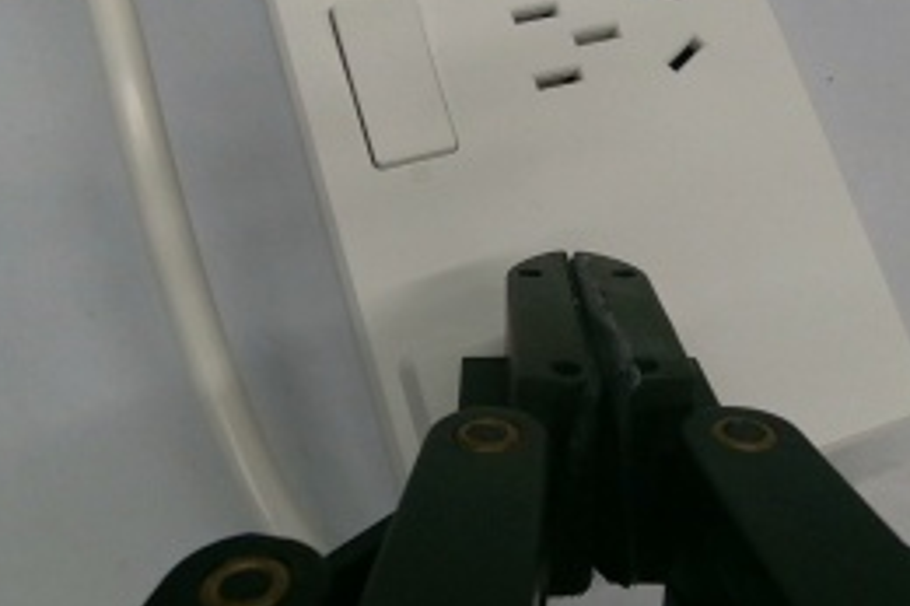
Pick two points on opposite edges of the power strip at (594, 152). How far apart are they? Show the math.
Physical span ≈ 8.3 cm
Edges: (330, 225), (806, 95)
Span in the image = √((806 - 330)² + (225 - 95)²) = 493 px
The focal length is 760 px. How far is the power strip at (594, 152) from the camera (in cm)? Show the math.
Depth = focal length · physical span / span in the image = 760 · 8.3 / 493 = 12.8 cm
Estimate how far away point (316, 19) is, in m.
0.12
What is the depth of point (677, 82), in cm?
12.7
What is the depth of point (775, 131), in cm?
12.8
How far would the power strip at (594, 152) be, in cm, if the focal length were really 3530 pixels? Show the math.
Depth = focal length · physical span / span in the image = 3530 · 8.3 / 493 = 59.4 cm
